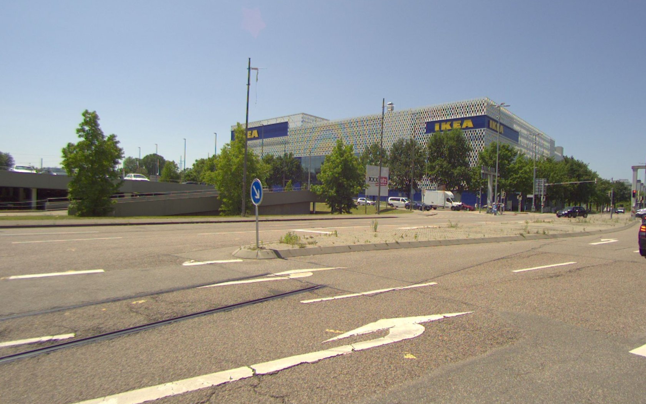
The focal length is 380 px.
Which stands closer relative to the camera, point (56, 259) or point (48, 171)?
point (56, 259)

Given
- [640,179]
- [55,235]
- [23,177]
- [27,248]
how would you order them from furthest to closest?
1. [640,179]
2. [23,177]
3. [55,235]
4. [27,248]

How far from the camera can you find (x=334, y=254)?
963 centimetres

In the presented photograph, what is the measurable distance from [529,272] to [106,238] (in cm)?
1182

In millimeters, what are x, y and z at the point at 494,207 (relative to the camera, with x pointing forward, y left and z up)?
(53438, -24215, -705)

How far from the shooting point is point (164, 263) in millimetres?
7820

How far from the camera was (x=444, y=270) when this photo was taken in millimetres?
7881

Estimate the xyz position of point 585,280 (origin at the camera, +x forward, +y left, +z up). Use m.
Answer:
(7.18, -4.98, -1.44)

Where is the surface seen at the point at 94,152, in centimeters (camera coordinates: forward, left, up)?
(2380, 1434, 297)

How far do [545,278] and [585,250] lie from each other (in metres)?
5.85

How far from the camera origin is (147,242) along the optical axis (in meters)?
10.8

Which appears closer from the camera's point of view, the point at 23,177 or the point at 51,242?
the point at 51,242

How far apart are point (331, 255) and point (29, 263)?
6295 millimetres

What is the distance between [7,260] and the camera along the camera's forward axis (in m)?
7.63

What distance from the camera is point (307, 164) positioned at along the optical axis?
73.0 m

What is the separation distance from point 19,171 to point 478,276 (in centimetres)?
3929

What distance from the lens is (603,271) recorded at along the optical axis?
8232 mm

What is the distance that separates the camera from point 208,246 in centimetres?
1020

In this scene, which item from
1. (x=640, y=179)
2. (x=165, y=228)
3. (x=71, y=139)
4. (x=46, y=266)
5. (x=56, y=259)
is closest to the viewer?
(x=46, y=266)

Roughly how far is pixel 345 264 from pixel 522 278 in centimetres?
351

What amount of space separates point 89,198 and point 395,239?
21.6 meters

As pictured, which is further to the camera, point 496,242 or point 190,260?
point 496,242

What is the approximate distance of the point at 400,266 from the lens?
842 cm
